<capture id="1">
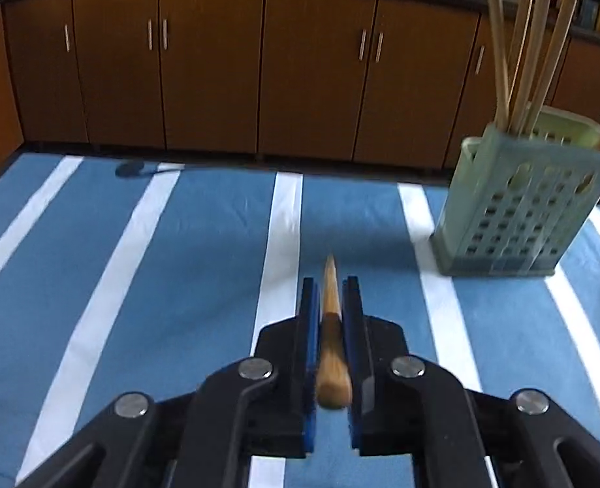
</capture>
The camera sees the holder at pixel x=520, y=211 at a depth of 0.279 metres.
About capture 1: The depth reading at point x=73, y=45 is 1.228 metres.
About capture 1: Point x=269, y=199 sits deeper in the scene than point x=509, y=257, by 0.073 metres.
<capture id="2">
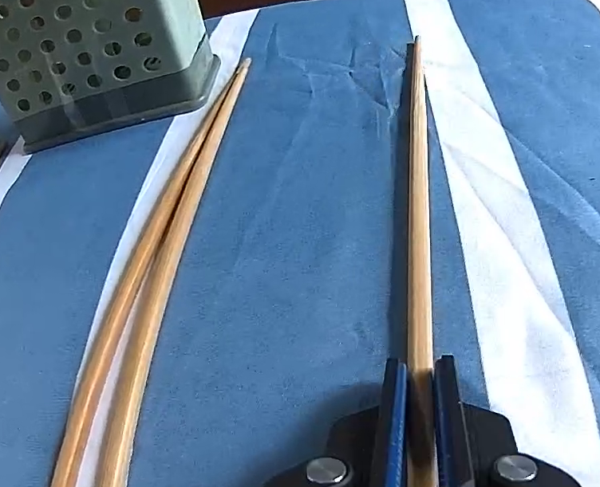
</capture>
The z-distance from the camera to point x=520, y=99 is 0.201 metres.
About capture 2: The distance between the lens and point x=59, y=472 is 0.127 metres.
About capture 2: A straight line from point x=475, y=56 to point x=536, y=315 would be 0.158 metres long.
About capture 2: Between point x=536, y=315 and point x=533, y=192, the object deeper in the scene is point x=533, y=192.
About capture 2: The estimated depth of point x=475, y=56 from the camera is 0.232 metres.
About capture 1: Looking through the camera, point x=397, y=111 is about 1.395 metres away.
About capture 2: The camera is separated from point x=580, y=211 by 0.151 metres.
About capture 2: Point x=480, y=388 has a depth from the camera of 0.120 metres.
